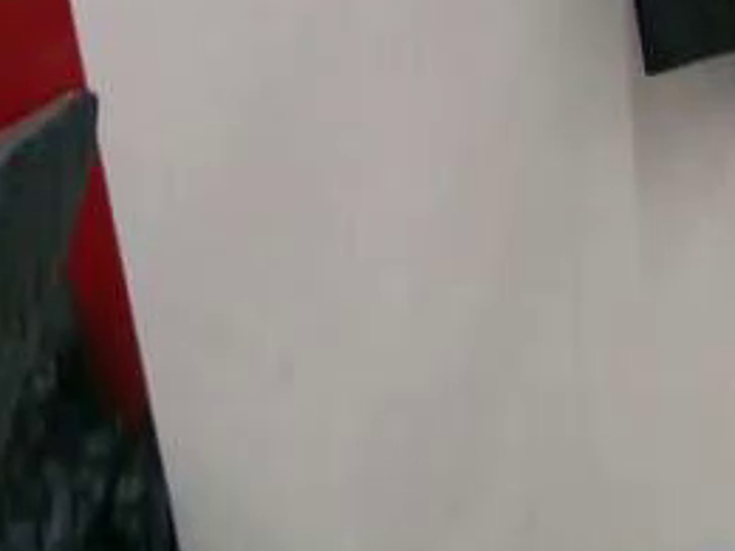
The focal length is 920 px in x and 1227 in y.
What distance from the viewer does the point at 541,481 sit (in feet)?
2.517

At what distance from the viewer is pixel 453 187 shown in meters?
0.670

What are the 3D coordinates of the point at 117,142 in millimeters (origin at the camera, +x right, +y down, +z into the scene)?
(-176, -72, 650)

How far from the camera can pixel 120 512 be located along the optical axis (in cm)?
76.9

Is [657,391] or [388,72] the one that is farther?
[657,391]

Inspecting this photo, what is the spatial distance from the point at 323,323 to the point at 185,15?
206 mm

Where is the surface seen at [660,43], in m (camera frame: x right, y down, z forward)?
(0.195, -0.115, 0.592)

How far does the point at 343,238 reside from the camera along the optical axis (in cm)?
68.3

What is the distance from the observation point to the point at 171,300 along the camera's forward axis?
0.702m

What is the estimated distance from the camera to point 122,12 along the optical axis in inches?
24.40

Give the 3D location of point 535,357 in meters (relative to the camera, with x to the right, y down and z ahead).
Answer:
(0.134, 0.046, 0.725)

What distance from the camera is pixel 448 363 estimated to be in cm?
72.5

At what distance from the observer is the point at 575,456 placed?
2.488ft

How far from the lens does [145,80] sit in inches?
25.09

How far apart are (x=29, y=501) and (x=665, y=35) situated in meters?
0.530

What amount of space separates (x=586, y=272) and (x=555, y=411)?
0.095 m

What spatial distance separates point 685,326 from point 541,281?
0.120m

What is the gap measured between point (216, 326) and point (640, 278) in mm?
325

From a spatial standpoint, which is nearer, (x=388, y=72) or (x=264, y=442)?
(x=388, y=72)

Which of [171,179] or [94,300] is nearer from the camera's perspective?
[171,179]

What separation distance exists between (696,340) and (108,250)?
0.483 metres
